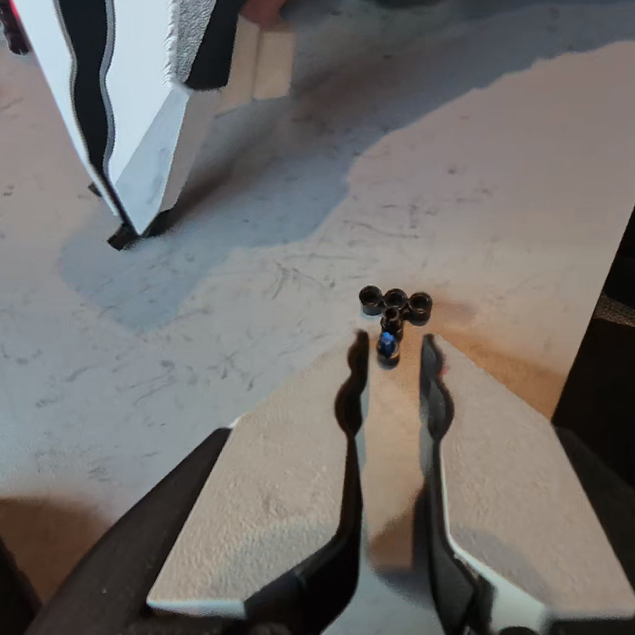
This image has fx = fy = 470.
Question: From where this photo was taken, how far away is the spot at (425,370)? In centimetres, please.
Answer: 12.3 centimetres.

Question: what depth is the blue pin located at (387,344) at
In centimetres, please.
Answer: 14.5 centimetres.

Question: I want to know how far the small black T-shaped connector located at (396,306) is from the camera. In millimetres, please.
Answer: 153 millimetres.

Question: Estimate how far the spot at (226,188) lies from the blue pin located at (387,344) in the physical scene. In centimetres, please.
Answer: 8.5 centimetres.

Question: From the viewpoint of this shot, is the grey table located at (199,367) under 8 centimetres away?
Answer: No.

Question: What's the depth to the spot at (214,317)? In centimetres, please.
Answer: 16.9 centimetres.

